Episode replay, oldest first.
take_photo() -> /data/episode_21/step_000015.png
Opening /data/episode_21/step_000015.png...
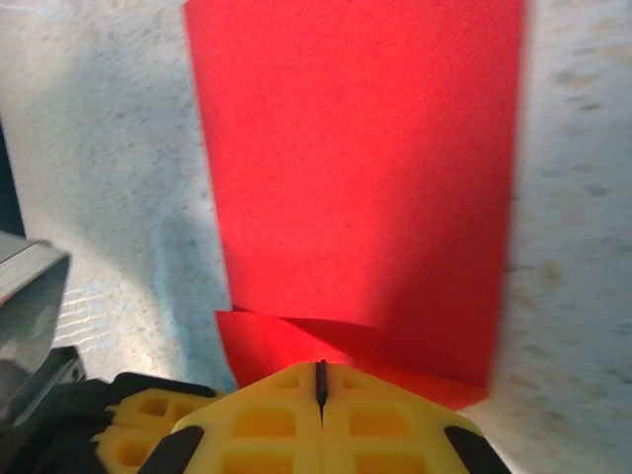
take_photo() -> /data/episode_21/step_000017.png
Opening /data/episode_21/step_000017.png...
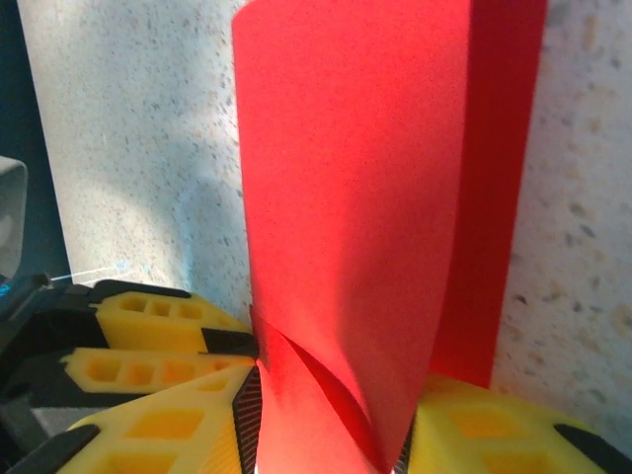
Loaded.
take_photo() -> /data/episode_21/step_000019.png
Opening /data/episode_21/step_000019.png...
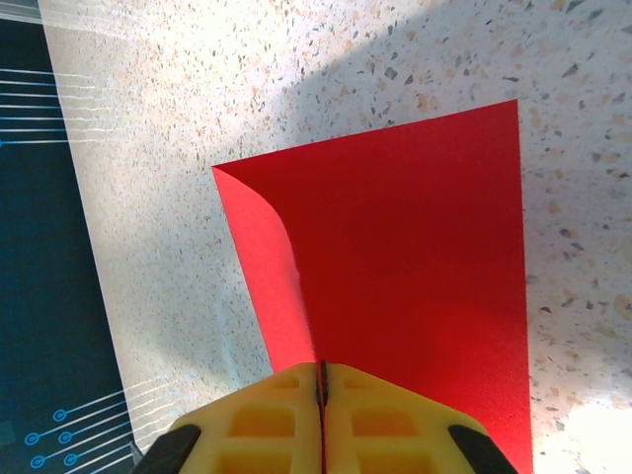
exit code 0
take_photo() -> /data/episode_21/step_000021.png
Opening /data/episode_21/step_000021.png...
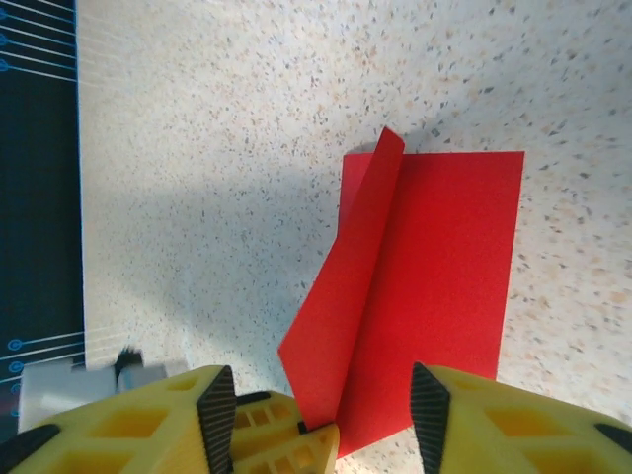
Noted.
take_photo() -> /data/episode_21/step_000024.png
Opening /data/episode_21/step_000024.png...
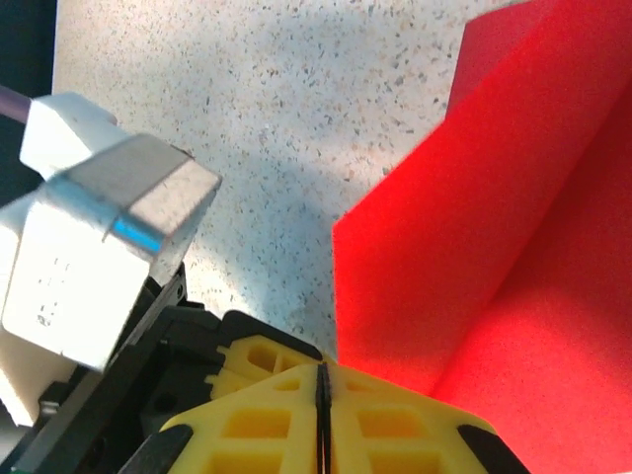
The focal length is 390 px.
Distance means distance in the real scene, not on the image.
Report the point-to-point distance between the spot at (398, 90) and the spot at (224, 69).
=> about 0.127 m
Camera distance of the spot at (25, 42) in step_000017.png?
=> about 0.518 m
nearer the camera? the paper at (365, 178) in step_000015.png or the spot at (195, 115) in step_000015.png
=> the paper at (365, 178) in step_000015.png
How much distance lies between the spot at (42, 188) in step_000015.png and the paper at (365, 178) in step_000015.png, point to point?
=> about 0.430 m
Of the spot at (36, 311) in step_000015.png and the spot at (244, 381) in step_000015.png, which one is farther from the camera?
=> the spot at (244, 381) in step_000015.png
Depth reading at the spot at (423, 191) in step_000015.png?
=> about 0.085 m
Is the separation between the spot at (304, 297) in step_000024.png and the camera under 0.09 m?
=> no
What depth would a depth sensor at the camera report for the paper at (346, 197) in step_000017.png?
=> about 0.097 m
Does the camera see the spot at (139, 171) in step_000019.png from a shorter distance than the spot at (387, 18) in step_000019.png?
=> no
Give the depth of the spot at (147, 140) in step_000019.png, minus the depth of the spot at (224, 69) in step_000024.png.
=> 0.077 m
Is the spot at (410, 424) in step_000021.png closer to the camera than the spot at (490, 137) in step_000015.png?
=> no
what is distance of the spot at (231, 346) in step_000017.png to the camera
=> about 0.159 m
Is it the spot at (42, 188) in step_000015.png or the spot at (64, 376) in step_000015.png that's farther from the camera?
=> the spot at (42, 188) in step_000015.png
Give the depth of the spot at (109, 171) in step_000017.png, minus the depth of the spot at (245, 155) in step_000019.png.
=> 0.108 m
